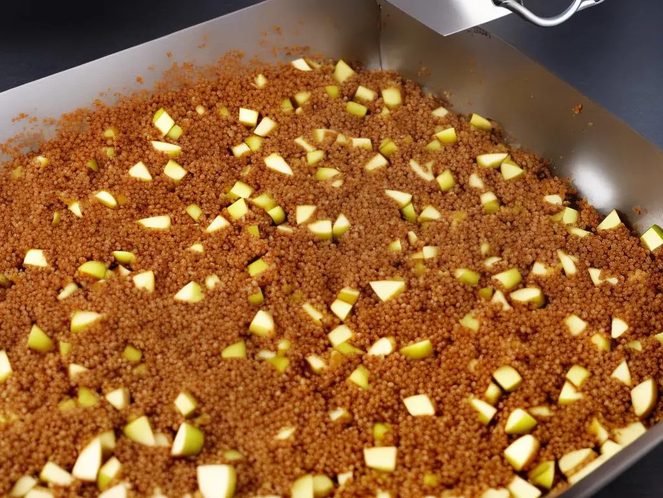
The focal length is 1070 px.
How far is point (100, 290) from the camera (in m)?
0.533
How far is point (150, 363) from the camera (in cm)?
50.7
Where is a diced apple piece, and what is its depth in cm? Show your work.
Pixel: (88, 462)
Endpoints: (81, 480), (98, 438)
Apparent size = sqrt((98 - 81)^2 + (480 - 438)^2) = 45 px
True size ≈ 2.0 cm
Depth = focal length * true size / apparent size = 1070 * 2.0 / 45 = 47.6 cm
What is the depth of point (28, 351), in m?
0.508
